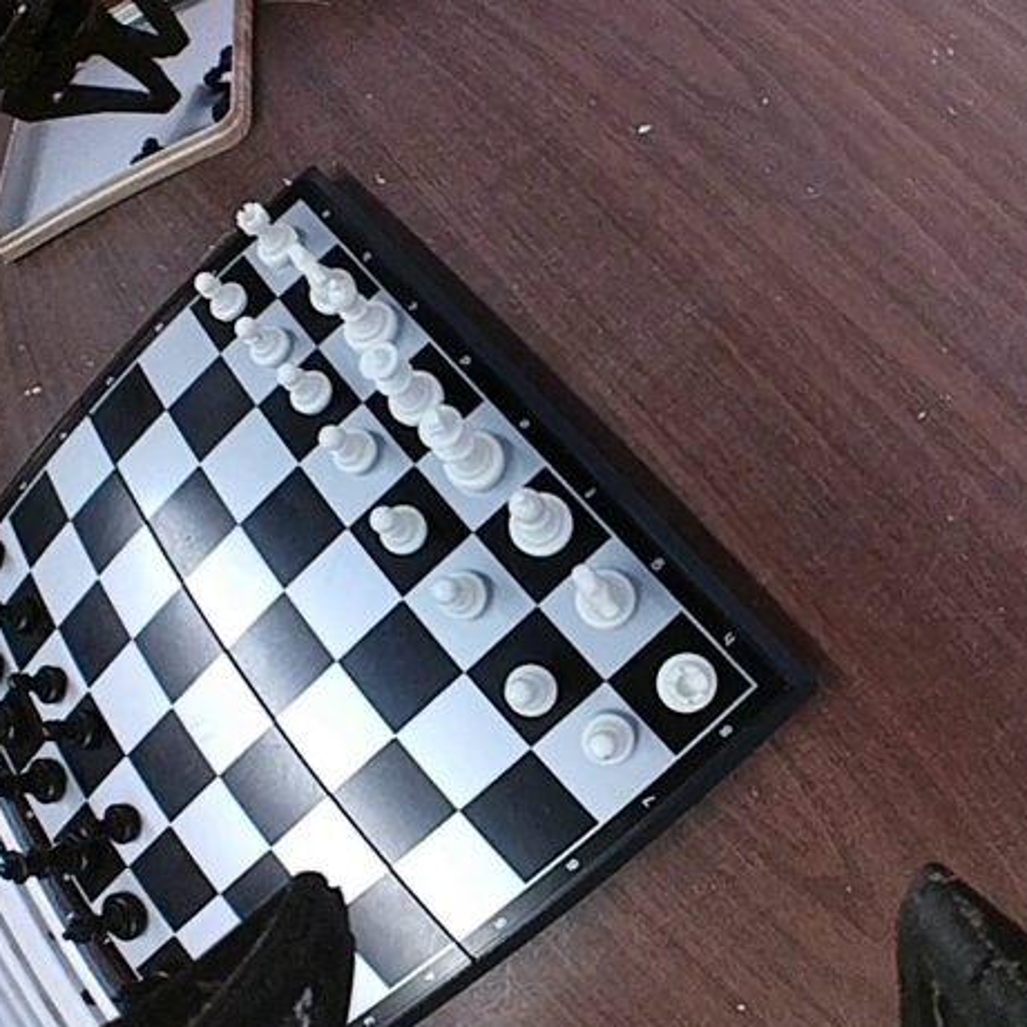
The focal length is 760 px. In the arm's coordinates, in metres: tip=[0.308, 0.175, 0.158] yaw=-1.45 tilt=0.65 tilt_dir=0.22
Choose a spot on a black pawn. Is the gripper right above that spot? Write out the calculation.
Black pawn: at (43, 780)
Where the gripper would land: (651, 794)
Gap right in the picture ≈ -0.235 m
Gap up in the picture ≈ -0.015 m
Picture right, in the arm's axes = (cos(yaw), sin(yaw)) = (cos(-1.45), sin(-1.45)) = (0.121, -0.993)
Picture up, in the arm's axes = (-sin(yaw), cos(yaw)) = (0.993, 0.121)
Move = gap right × picture right + gap up × picture up = -0.235 × (0.121, -0.993) + (-0.015) × (0.993, 0.121) = (-0.043, 0.232) m
Target = tip + move = (0.308, 0.175) + (-0.043, 0.232) = (0.265, 0.407) m
Length of the move = √((-0.043)² + 0.232²) = 0.236 m
Lined up (within 0.02 m)? 0.236 ≥ 0.02, so no
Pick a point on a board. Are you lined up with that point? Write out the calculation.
Board: at (306, 717)
Where the gripper would land: (651, 794)
Gap right in the picture ≈ -0.113 m
Gap up in the picture ≈ 0.021 m
Picture right, in the arm's axes = (cos(yaw), sin(yaw)) = (cos(-1.45), sin(-1.45)) = (0.121, -0.993)
Picture up, in the arm's axes = (-sin(yaw), cos(yaw)) = (0.993, 0.121)
Move = gap right × picture right + gap up × picture up = -0.113 × (0.121, -0.993) + 0.021 × (0.993, 0.121) = (0.007, 0.115) m
Target = tip + move = (0.308, 0.175) + (0.007, 0.115) = (0.315, 0.290) m
Length of the move = √(0.007² + 0.115²) = 0.115 m
Lined up (within 0.02 m)? 0.115 ≥ 0.02, so no
